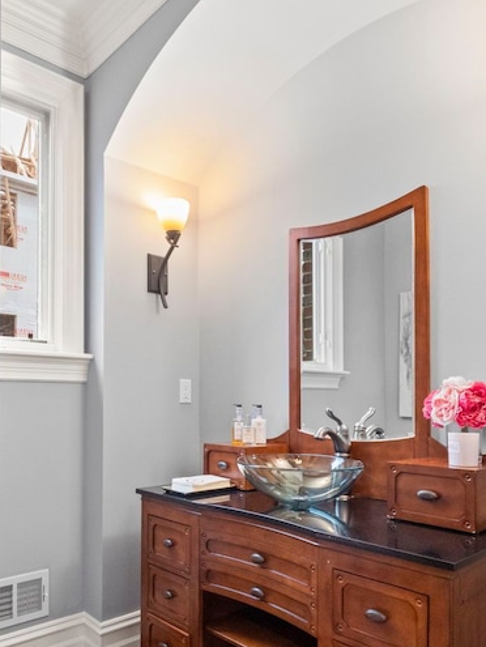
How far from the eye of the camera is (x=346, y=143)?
2239mm

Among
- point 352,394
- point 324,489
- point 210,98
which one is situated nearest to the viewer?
point 324,489

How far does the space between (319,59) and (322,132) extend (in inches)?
11.8

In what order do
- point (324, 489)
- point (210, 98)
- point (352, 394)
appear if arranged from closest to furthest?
point (324, 489) → point (352, 394) → point (210, 98)

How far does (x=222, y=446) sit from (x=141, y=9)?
1.81 metres

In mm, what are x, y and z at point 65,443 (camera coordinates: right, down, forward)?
(-807, 548, 2452)

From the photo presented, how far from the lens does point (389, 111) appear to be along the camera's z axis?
6.91ft

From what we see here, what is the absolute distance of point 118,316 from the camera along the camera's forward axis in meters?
2.51

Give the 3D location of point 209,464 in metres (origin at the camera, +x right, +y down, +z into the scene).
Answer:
(-0.14, 0.58, 2.23)

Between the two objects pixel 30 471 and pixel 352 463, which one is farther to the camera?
pixel 30 471

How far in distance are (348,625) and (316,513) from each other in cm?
38

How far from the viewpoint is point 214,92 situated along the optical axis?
2.50 metres

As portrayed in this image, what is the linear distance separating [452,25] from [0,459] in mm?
2289

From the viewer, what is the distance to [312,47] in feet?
7.66

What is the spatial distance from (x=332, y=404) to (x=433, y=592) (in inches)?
38.0

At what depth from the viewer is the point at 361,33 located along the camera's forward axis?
2217mm

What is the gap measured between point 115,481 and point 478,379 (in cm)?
154

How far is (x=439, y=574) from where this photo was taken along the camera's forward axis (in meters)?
1.26

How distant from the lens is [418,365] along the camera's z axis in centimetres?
193

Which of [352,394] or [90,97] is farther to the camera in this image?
[90,97]

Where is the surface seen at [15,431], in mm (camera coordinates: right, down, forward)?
(-968, 461, 2270)

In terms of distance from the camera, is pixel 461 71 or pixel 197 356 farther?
pixel 197 356

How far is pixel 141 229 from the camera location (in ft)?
8.66
